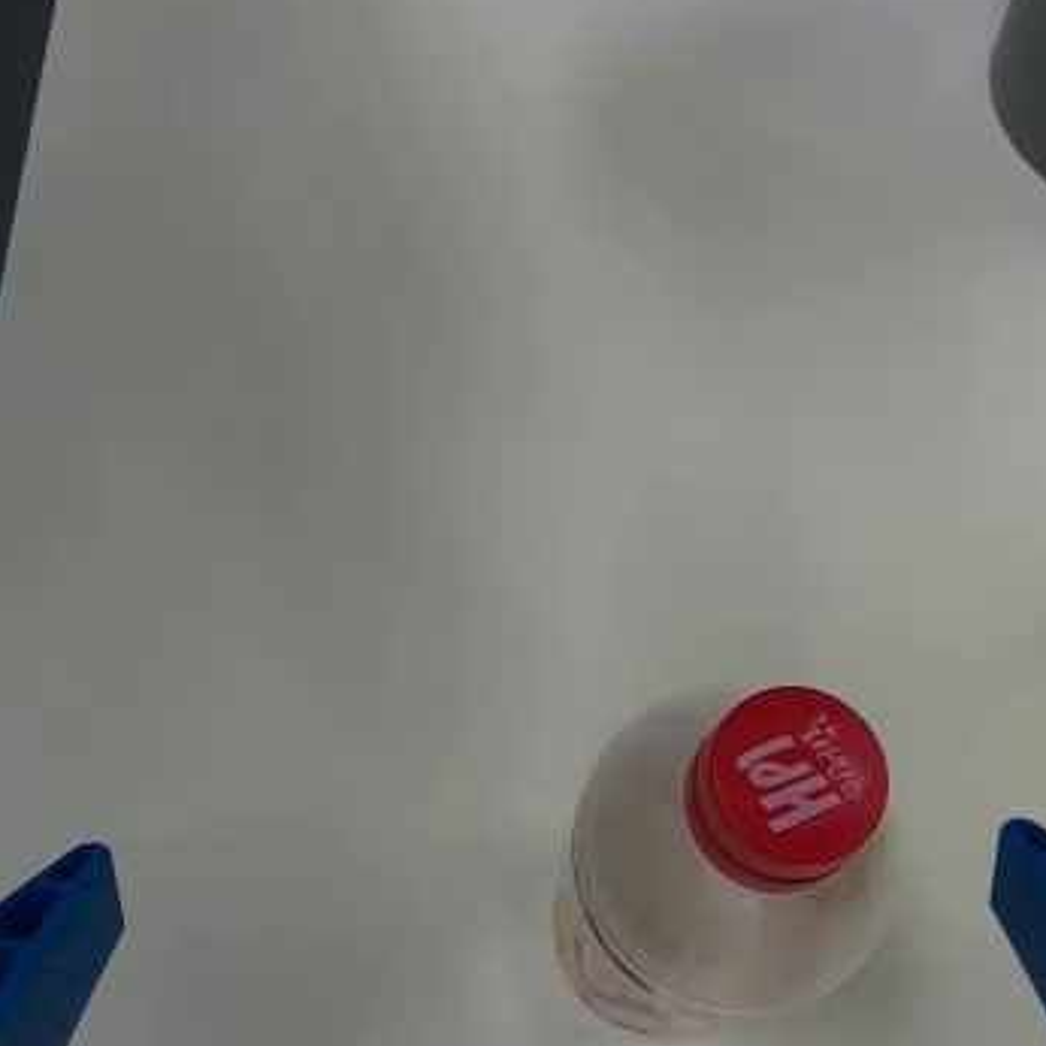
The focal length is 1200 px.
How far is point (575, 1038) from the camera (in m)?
0.37
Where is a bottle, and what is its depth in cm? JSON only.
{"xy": [693, 866], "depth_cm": 21.8}
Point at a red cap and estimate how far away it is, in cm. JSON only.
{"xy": [778, 787], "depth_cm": 19.2}
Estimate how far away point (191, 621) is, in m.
0.42
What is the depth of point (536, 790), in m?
0.40
